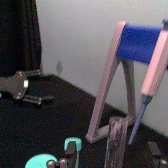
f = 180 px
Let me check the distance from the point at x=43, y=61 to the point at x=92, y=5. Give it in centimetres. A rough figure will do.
Somewhere around 53 centimetres.

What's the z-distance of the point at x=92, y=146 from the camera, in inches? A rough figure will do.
The point at x=92, y=146 sits about 16 inches away.

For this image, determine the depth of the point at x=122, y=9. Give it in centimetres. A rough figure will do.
Estimated at 50 centimetres.

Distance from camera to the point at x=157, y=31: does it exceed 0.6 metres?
Nope

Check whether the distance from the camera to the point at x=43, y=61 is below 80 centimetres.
Nope

